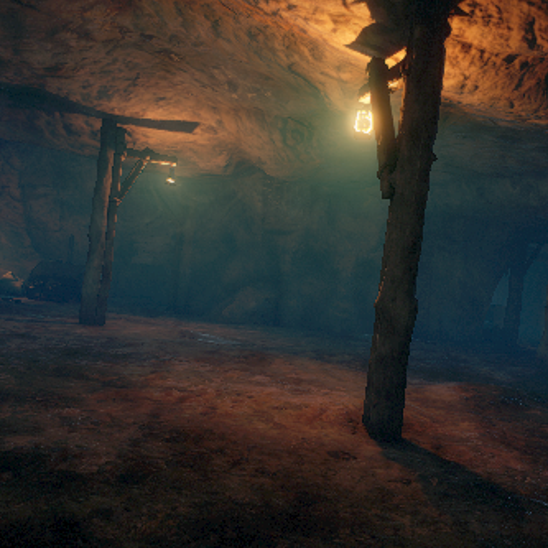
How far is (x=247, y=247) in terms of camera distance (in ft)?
63.3

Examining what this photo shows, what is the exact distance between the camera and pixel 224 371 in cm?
806

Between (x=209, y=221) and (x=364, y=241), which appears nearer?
(x=364, y=241)

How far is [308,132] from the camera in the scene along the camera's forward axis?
40.9 feet

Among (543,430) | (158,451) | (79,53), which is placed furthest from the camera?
(79,53)

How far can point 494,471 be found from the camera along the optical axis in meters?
4.54

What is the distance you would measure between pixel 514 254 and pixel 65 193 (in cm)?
1720

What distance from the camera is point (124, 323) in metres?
13.5

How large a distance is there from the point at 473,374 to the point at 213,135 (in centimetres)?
870

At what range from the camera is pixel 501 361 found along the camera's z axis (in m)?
13.7

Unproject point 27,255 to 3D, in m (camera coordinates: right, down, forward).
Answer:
(-9.11, -0.63, 20.78)

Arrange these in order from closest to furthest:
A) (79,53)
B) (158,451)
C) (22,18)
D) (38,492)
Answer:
(38,492) → (158,451) → (22,18) → (79,53)

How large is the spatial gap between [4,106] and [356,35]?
31.7ft

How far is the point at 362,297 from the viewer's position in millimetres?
18999

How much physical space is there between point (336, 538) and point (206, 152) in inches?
512

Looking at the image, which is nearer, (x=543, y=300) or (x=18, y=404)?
(x=18, y=404)

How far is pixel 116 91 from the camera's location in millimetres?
11391

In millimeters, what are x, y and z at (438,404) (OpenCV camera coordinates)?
(2395, 1884, 7348)

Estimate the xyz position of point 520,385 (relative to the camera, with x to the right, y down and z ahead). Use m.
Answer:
(4.87, 2.21, 9.85)

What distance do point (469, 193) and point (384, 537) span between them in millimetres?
14303

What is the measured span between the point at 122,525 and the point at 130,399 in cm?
310

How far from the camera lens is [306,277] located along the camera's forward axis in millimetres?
18485

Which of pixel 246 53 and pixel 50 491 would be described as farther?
pixel 246 53
